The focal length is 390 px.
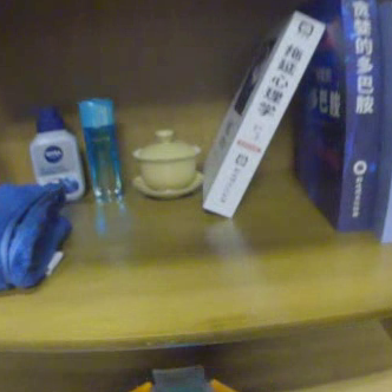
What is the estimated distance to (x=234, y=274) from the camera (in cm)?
28.7

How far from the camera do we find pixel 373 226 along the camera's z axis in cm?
34.1

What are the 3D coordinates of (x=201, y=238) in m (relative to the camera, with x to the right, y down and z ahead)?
(0.005, 0.044, 0.354)

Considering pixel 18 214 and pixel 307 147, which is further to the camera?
pixel 307 147

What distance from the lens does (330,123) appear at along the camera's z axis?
0.356 meters

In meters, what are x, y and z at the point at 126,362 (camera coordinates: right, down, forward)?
(-0.066, 0.181, 0.332)

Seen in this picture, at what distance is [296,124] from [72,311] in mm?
387

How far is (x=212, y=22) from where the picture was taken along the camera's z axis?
485 mm

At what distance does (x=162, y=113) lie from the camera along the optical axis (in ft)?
1.716

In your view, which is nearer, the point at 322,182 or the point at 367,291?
the point at 367,291

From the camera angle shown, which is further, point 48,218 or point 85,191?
point 85,191

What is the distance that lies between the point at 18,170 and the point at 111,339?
1.309 ft

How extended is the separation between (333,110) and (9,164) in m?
0.439

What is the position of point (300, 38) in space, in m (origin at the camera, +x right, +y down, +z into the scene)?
(0.099, -0.175, 0.332)

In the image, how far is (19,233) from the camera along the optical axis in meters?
0.277

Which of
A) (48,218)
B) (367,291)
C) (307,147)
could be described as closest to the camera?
(367,291)

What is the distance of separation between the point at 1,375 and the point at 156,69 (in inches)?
18.33

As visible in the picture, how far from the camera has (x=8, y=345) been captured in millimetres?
216

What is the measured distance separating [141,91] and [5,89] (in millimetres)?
193

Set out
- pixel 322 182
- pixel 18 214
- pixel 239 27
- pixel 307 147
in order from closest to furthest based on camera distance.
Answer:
1. pixel 18 214
2. pixel 322 182
3. pixel 307 147
4. pixel 239 27

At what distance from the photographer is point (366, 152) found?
322 millimetres

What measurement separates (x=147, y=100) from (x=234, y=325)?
0.387 meters

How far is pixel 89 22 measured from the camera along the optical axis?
46.6cm
